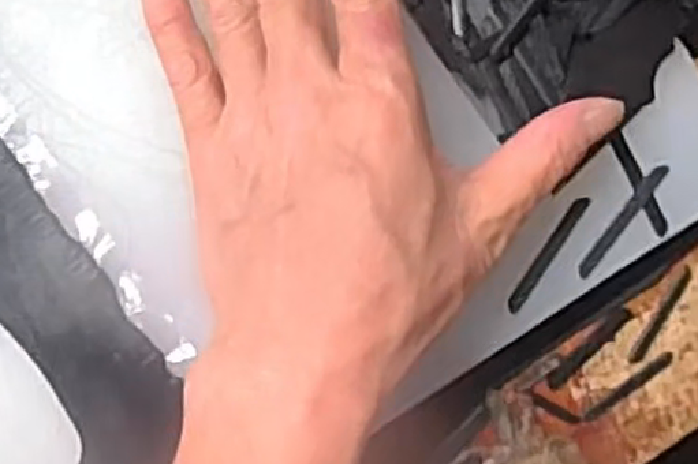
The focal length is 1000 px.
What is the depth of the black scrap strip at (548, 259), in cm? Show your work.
Endpoints: (587, 196), (509, 312)
Physical size ~ 5.0 cm
Apparent size = sqrt((587 - 509)**2 + (312 - 196)**2) = 140 px
Distance from the camera = focal length * physical size / apparent size = 1000 * 5.0 / 140 = 35.7 cm
